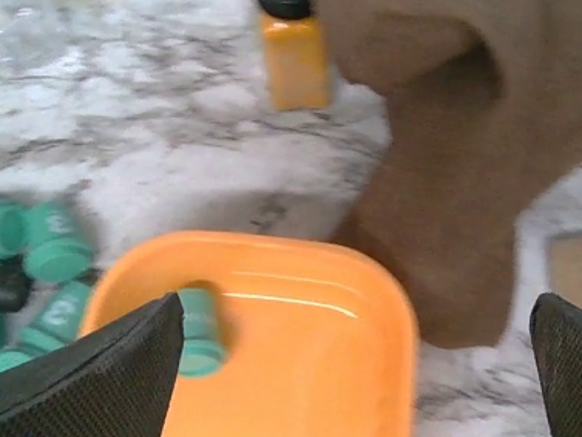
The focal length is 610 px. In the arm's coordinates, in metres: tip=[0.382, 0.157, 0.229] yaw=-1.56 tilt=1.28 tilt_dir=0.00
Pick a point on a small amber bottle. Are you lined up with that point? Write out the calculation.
Small amber bottle: at (294, 51)
Where the gripper would land if it went straight down: (348, 420)
Gap right in the image ~ -0.034 m
Gap up in the image ~ 0.199 m
Image right, in the arm's axes = (cos(yaw), sin(yaw)) = (cos(-1.56), sin(-1.56)) = (0.011, -1.000)
Image up, in the arm's axes = (-sin(yaw), cos(yaw)) = (1.000, 0.011)
Move = gap right * image right + gap up * image up = -0.034 * (0.011, -1.000) + 0.199 * (1.000, 0.011) = (0.199, 0.036) m
New position = tip + move = (0.382, 0.157) + (0.199, 0.036) = (0.581, 0.193) m
Length of the move = sqrt(0.199**2 + 0.036**2) = 0.202 m
Lined up (within 0.02 m)? 0.202 >= 0.02, so no
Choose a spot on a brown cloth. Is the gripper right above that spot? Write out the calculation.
Brown cloth: at (502, 70)
Where the gripper would land if it went straight down: (348, 420)
Gap right in the image ~ 0.065 m
Gap up in the image ~ 0.126 m
Image right, in the arm's axes = (cos(yaw), sin(yaw)) = (cos(-1.56), sin(-1.56)) = (0.011, -1.000)
Image up, in the arm's axes = (-sin(yaw), cos(yaw)) = (1.000, 0.011)
Move = gap right * image right + gap up * image up = 0.065 * (0.011, -1.000) + 0.126 * (1.000, 0.011) = (0.127, -0.064) m
New position = tip + move = (0.382, 0.157) + (0.127, -0.064) = (0.509, 0.093) m
Length of the move = sqrt(0.127**2 + (-0.064)**2) = 0.142 m
Lined up (within 0.02 m)? 0.142 >= 0.02, so no
